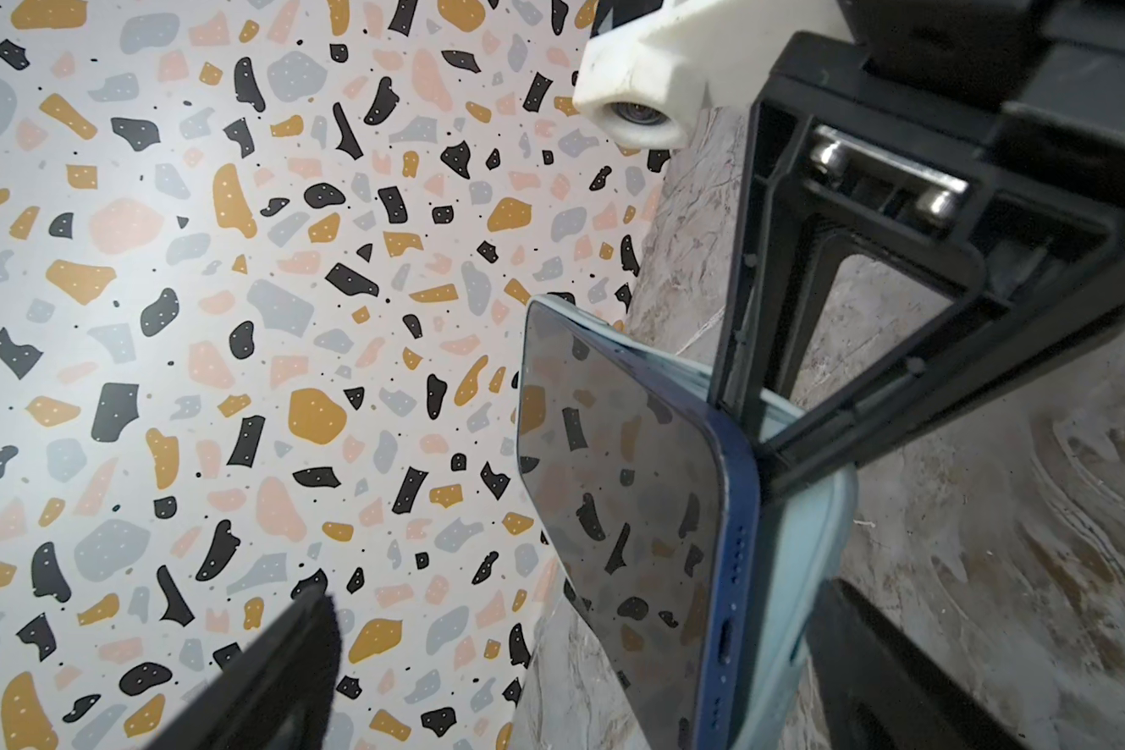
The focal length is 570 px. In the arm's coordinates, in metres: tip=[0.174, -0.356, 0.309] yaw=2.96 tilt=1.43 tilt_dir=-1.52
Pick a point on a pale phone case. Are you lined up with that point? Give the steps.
Pale phone case: pixel (798, 554)
Where the gripper would land, going straight down: (724, 666)
Offset right in the image ≈ 0.018 m
Offset up in the image ≈ 0.014 m
Image right, in the arm's axes = (cos(yaw), sin(yaw)) = (cos(2.96), sin(2.96)) = (-0.984, 0.181)
Image up, in the arm's axes = (-sin(yaw), cos(yaw)) = (-0.181, -0.984)
Move = offset right * image right + offset up * image up = 0.018 * (-0.984, 0.181) + 0.014 * (-0.181, -0.984) = (-0.020, -0.011) m
Target = tip + move = (0.174, -0.356) + (-0.020, -0.011) = (0.154, -0.367) m
Distance to move = sqrt((-0.020)^2 + (-0.011)^2) = 0.023 m
Lined up (within 0.02 m)? 0.023 >= 0.02, so no
